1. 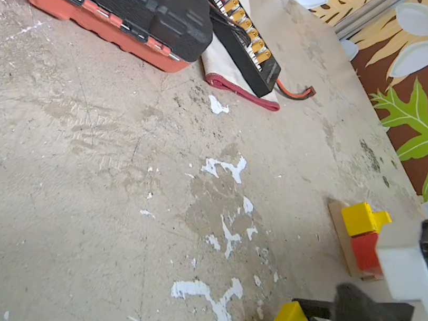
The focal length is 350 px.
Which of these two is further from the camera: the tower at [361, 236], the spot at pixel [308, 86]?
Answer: The spot at pixel [308, 86].
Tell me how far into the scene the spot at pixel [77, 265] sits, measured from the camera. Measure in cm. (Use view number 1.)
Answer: 20.2 cm.
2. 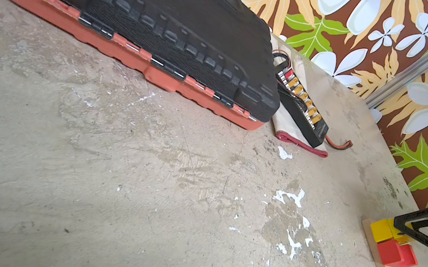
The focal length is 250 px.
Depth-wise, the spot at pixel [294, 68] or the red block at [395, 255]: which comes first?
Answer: The red block at [395, 255].
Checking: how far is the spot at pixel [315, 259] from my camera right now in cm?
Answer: 27.5 cm.
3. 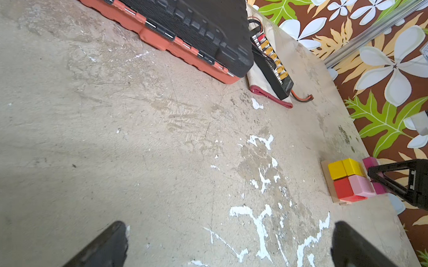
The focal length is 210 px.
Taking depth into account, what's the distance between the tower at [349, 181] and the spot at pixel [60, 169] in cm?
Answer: 40.8 cm.
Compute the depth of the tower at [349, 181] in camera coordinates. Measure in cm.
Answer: 36.3 cm.
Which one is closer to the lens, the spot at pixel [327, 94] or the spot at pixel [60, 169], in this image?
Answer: The spot at pixel [60, 169].
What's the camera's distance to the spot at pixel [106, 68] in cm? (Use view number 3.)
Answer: 21.4 cm.
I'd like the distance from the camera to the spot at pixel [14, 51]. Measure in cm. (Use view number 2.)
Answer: 22.2 cm.
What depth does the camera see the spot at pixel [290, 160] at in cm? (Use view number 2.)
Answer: 35.7 cm.
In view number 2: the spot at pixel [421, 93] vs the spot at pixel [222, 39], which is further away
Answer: The spot at pixel [421, 93].
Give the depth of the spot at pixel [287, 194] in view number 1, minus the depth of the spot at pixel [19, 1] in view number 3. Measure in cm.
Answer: 21.8 cm.
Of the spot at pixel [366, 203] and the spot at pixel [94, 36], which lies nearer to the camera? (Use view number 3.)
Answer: The spot at pixel [94, 36].
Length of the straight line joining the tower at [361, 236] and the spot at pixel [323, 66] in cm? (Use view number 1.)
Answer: 35.5 cm.
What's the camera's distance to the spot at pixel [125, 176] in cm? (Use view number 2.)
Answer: 21.2 cm.
